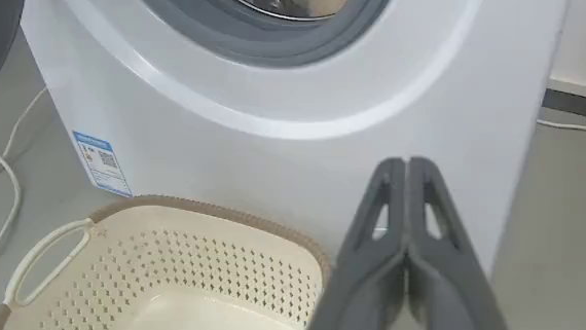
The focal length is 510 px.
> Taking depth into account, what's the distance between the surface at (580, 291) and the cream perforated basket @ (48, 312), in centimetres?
65.3
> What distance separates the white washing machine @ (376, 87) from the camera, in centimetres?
48.1
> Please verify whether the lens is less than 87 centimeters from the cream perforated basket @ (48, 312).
yes
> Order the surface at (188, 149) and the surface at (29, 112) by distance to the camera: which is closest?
surface at (188, 149)
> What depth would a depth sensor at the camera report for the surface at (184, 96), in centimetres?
61.4
